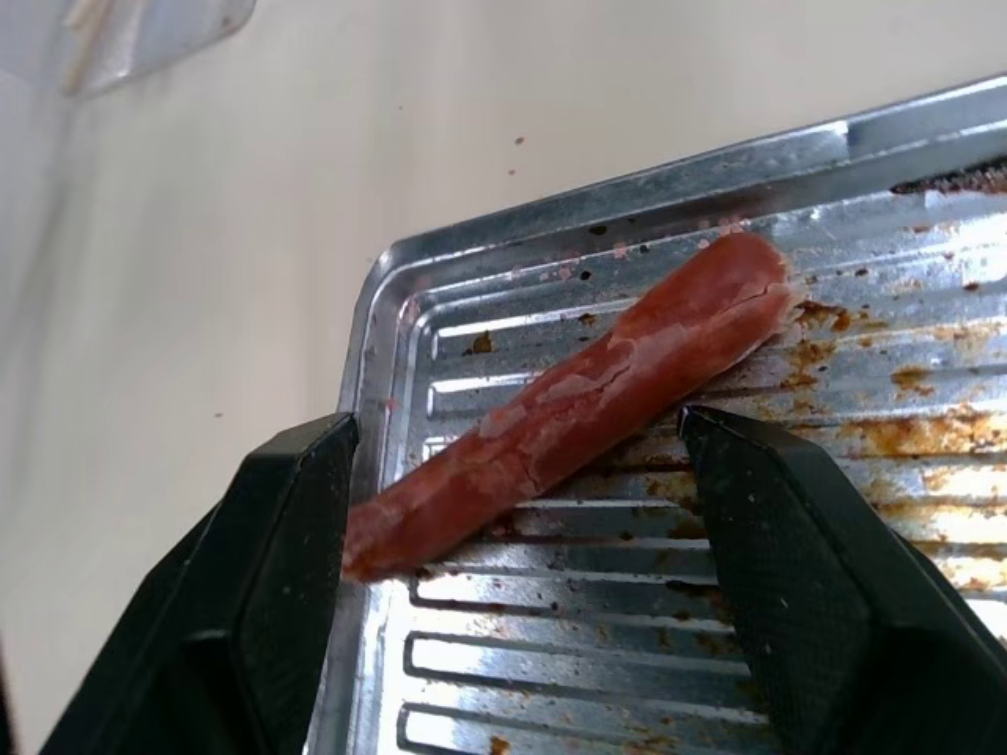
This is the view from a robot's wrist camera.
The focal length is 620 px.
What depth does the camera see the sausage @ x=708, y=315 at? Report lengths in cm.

9.6

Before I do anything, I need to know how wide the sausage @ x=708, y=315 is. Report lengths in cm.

1.6

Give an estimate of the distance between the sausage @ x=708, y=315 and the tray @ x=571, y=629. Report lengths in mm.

56

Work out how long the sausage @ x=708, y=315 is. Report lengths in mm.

94

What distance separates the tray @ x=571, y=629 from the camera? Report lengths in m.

0.104

